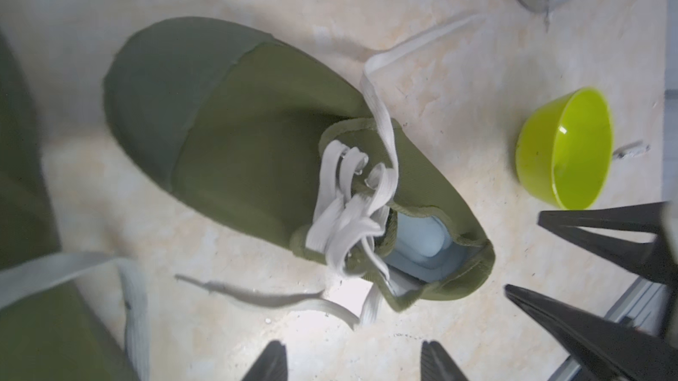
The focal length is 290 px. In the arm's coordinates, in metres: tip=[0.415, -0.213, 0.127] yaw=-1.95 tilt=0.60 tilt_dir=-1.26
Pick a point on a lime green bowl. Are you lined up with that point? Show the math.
Lime green bowl: pixel (569, 187)
Spot straight below the gripper: (265, 249)
Gap right in the picture ≈ 0.305 m
Gap up in the picture ≈ 0.026 m
Picture right, in the arm's axes = (cos(yaw), sin(yaw)) = (cos(-1.95), sin(-1.95)) = (-0.370, -0.929)
Picture up, in the arm's axes = (-sin(yaw), cos(yaw)) = (0.929, -0.370)
Move = gap right * picture right + gap up * picture up = 0.305 * (-0.370, -0.929) + 0.026 * (0.929, -0.370) = (-0.089, -0.293) m
New position = tip + move = (0.415, -0.213) + (-0.089, -0.293) = (0.326, -0.506) m
Length of the move = sqrt((-0.089)^2 + (-0.293)^2) = 0.306 m
Lined up (within 0.02 m)? 0.306 >= 0.02, so no
